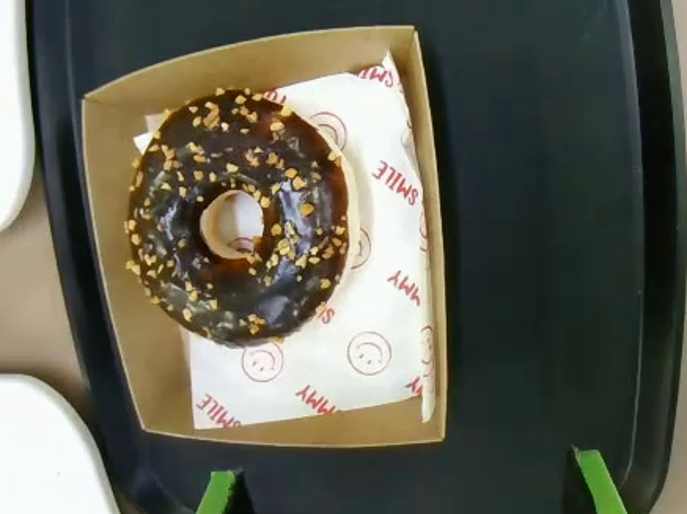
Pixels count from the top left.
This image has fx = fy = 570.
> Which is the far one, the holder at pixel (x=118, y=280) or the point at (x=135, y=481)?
the point at (x=135, y=481)
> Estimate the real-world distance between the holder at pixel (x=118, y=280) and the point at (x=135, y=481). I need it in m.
0.122 m
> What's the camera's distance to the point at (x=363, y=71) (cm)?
19.8 cm
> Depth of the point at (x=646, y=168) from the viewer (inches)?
7.5 in
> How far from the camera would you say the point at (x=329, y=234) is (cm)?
19.1 cm
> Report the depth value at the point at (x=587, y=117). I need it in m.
0.195 m
